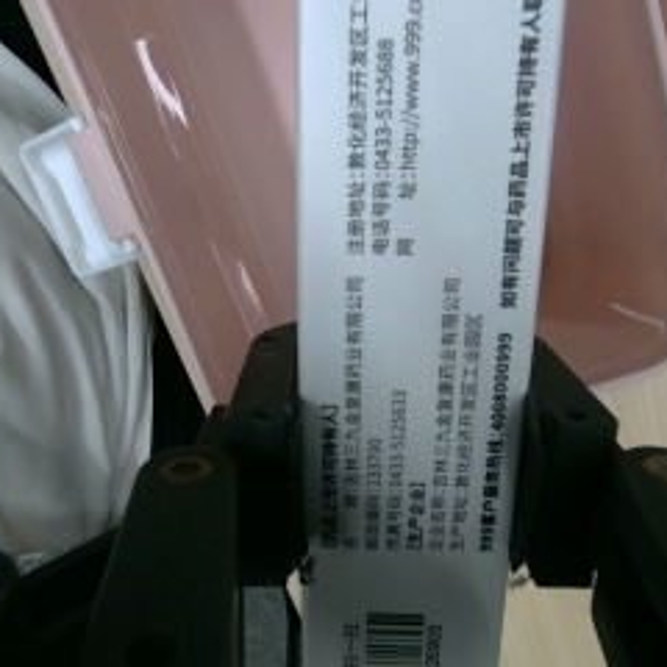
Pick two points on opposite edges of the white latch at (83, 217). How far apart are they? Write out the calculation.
Actual span ≈ 4.5 cm
Opposite edges: (47, 135), (106, 267)
Apparent span = √((106 − 47)² + (267 − 135)²) = 145 px
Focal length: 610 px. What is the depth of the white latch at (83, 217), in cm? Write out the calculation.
Depth = focal length × actual span / apparent span = 610 × 4.5 / 145 = 18.9 cm
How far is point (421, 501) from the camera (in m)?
0.085
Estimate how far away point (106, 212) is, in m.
0.175
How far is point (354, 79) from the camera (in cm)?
7.1
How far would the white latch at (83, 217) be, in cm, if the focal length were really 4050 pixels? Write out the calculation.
Depth = focal length × actual span / apparent span = 4050 × 4.5 / 145 = 125.7 cm
